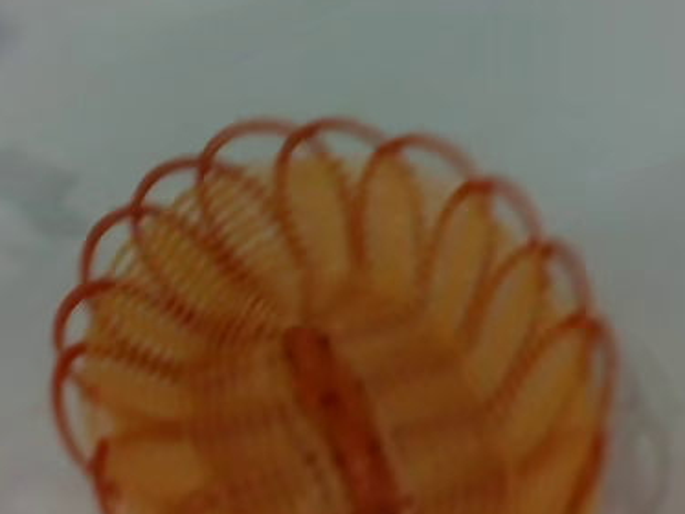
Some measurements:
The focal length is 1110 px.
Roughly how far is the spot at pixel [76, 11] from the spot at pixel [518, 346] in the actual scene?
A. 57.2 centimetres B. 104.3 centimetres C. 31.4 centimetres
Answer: C
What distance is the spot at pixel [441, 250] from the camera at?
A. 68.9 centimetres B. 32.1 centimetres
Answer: B
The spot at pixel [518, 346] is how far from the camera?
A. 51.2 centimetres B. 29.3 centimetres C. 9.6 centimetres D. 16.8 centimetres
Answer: B
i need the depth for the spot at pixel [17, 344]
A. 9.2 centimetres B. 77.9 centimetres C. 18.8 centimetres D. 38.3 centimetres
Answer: D
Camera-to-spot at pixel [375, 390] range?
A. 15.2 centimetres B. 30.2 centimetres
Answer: B
